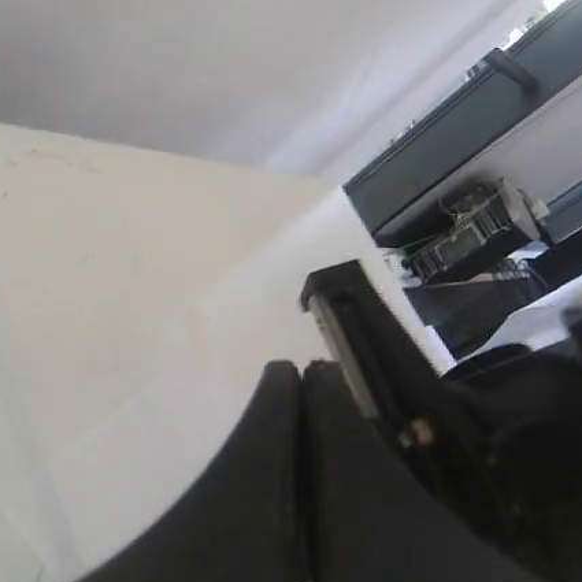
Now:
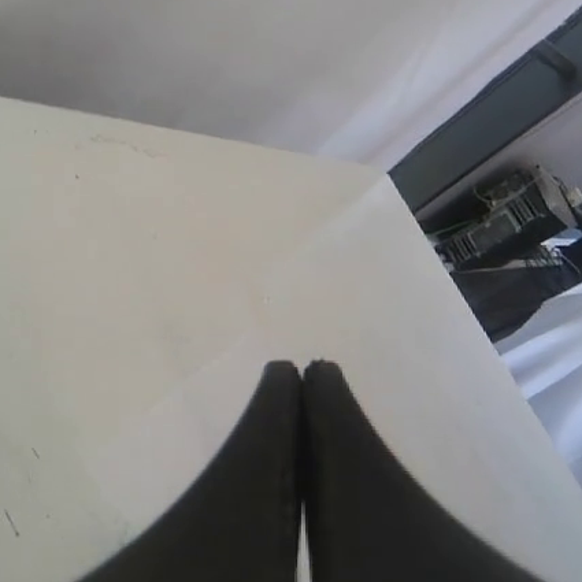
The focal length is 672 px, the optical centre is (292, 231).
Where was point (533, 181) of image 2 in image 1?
[497, 194]
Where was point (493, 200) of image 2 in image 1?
[458, 214]
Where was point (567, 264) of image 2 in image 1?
[534, 277]
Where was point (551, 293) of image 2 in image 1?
[517, 306]
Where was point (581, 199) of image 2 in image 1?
[545, 211]
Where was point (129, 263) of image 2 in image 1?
[51, 283]
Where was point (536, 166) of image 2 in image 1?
[499, 179]
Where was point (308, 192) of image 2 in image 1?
[255, 206]
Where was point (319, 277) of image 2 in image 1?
[263, 293]
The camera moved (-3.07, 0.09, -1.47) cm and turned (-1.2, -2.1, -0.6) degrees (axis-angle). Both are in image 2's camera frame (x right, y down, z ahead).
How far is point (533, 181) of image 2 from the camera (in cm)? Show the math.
Match in image 1: (497, 194)
Lens distortion: small
With the camera's turn undone = (497, 194) rotated by (1.2, 2.1, 0.6) degrees = (525, 182)
Disparity in x = 525 − 533 = -8 px, too small to triangulate
Depth ≈ 250.3 cm
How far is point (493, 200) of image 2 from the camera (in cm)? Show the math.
Match in image 1: (458, 214)
Lens distortion: small
With the camera's turn undone = (458, 214) rotated by (1.2, 2.1, 0.6) degrees = (485, 202)
Disparity in x = 485 − 493 = -8 px, too small to triangulate
Depth ≈ 252.4 cm
